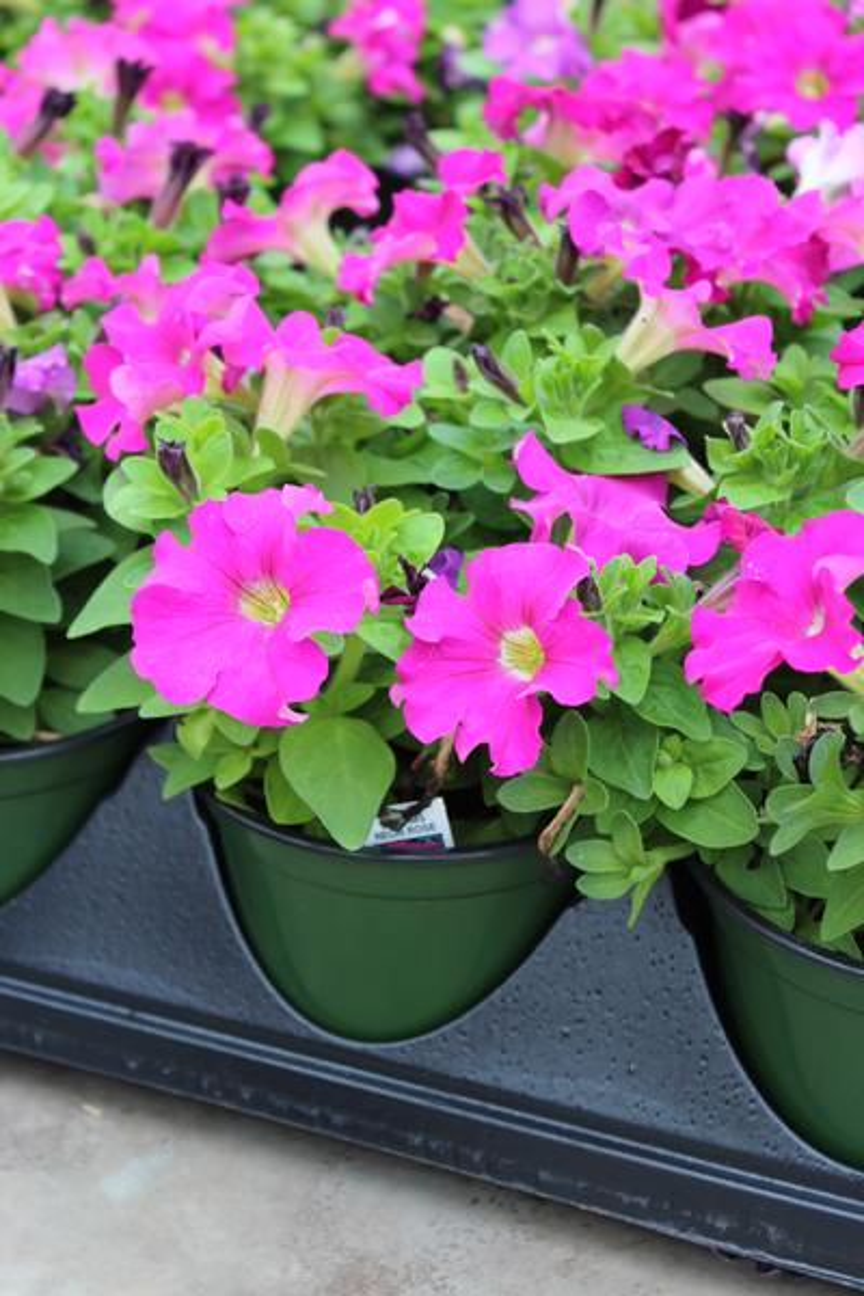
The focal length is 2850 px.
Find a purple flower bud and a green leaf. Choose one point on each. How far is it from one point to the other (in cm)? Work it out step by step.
Purple flower bud: at (178, 182), depth ≈ 112.3 cm
Green leaf: at (338, 774), depth ≈ 88.4 cm
Gap across the image ≈ 23.4 cm
Depth gap = 112.3 − 88.4 = 23.9 cm
Straight-line distance = √(gap across the image² + depth gap²) = √(23.4² + 23.9²) = 33.4 cm
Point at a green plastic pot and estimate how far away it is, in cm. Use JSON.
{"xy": [383, 923], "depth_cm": 92.3}
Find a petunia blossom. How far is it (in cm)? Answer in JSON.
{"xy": [249, 605], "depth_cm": 85.8}
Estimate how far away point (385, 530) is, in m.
0.878
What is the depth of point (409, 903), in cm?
91.6
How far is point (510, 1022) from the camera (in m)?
0.953
